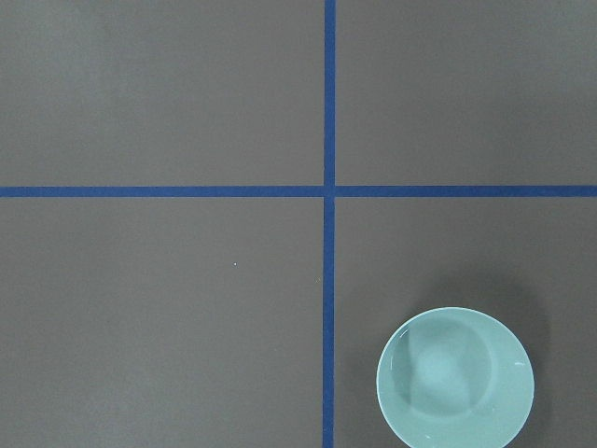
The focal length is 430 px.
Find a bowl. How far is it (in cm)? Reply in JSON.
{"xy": [457, 382], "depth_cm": 37.9}
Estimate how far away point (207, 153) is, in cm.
40.1
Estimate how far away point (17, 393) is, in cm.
41.2
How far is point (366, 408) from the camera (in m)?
0.387
